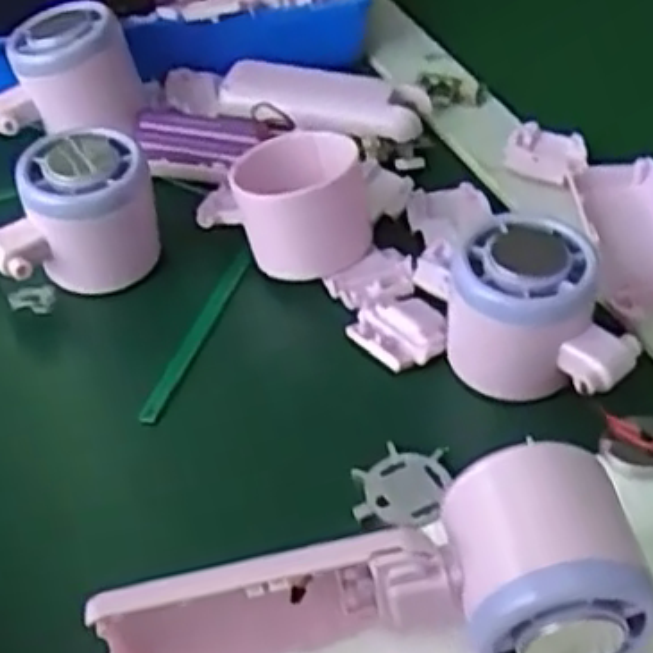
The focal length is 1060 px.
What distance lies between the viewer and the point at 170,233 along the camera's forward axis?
487 millimetres

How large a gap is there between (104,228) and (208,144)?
10.1 centimetres

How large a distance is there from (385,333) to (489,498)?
0.13 metres

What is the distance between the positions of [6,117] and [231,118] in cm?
10.9

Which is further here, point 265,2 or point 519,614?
point 265,2

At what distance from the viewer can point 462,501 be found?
1.073 feet

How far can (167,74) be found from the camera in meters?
0.57

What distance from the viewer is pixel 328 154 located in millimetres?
452

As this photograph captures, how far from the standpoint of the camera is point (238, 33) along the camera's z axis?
563mm

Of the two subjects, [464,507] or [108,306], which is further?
[108,306]

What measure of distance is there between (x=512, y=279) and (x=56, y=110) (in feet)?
0.86

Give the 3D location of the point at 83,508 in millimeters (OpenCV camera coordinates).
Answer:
(-112, 84, 482)

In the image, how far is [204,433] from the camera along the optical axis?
0.48 m

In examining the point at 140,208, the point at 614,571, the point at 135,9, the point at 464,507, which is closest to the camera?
the point at 614,571

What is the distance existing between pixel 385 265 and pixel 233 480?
11.9 centimetres

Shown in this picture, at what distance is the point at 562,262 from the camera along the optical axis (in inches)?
15.93

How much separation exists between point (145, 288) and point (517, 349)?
171mm

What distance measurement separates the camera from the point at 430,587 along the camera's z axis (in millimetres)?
315

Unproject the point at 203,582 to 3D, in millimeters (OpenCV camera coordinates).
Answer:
(-36, 76, 309)

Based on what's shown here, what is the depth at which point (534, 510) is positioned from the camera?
32.1cm

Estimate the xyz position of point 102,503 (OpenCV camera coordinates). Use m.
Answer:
(-0.103, 0.082, 0.483)

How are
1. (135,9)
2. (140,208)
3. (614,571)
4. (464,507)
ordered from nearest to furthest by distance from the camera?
(614,571), (464,507), (140,208), (135,9)

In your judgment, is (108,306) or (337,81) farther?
(337,81)
